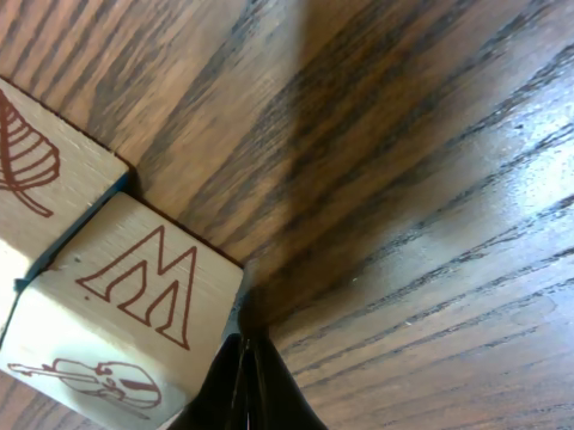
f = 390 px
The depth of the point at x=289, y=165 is 6.7 cm.
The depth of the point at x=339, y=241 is 7.5 cm.
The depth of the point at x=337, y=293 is 8.3 cm.
